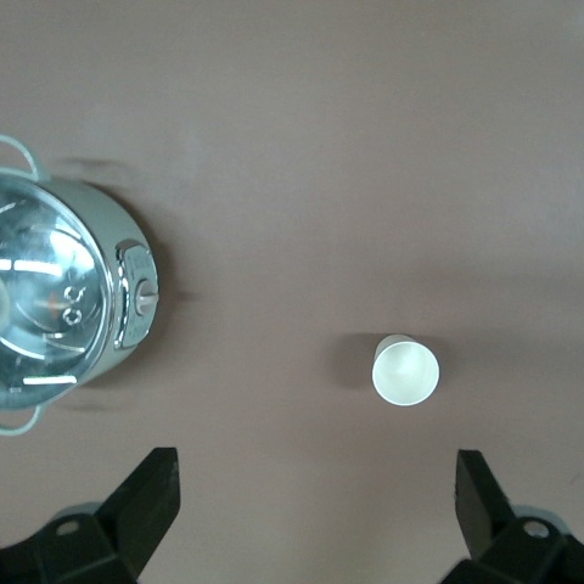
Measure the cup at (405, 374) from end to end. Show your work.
Physical size ≈ 8.1 cm
Edge pixels: (405, 336), (405, 405)
Size in pixels = 405 - 336 = 69 px
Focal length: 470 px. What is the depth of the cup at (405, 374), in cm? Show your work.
Distance = focal length × physical size / size in pixels = 470 × 8.1 / 69 = 55.2 cm
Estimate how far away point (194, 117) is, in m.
0.575
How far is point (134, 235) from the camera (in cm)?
54.5
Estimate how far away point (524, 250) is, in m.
0.613
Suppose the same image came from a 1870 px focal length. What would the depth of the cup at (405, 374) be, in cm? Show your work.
Distance = focal length × physical size / size in pixels = 1870 × 8.1 / 69 = 219.5 cm
